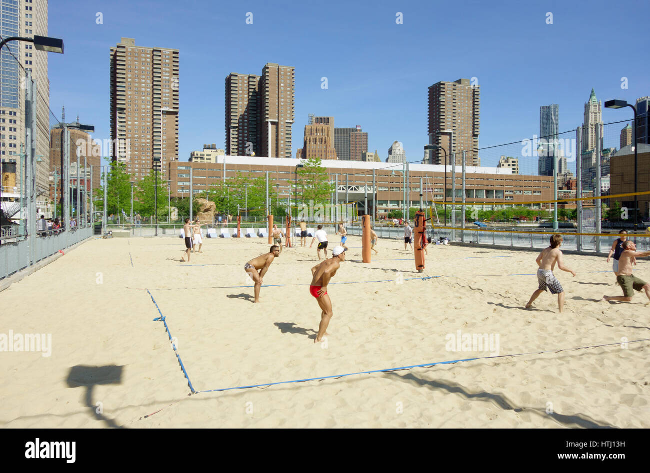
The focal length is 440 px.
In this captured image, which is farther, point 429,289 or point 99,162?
point 99,162

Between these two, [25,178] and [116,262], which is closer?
[25,178]

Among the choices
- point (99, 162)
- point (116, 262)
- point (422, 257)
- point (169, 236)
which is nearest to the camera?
point (422, 257)

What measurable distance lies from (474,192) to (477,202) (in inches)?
110

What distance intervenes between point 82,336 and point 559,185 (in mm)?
27715

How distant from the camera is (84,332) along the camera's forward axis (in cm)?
629

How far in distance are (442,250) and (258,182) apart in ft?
147

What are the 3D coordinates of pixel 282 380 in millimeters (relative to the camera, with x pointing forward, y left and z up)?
(4637, 450, -1520)

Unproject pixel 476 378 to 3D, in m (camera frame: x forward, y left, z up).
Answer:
(4.68, -1.61, -1.51)

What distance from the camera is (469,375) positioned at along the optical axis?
15.6 feet

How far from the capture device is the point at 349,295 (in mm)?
8969

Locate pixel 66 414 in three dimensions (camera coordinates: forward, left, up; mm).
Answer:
(3793, 2222, -1536)

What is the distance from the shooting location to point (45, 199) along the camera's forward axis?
5209 centimetres

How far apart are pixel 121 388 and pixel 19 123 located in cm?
1136

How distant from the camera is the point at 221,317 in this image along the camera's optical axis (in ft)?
24.1

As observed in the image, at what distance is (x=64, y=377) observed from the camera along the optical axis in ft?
15.4

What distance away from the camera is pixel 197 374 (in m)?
4.74

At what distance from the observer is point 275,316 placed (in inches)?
294

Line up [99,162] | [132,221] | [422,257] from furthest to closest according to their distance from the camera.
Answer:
1. [99,162]
2. [132,221]
3. [422,257]

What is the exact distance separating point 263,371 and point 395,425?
183 cm

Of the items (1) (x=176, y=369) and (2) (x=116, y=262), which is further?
(2) (x=116, y=262)

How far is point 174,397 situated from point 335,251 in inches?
119

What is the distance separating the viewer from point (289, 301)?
337 inches
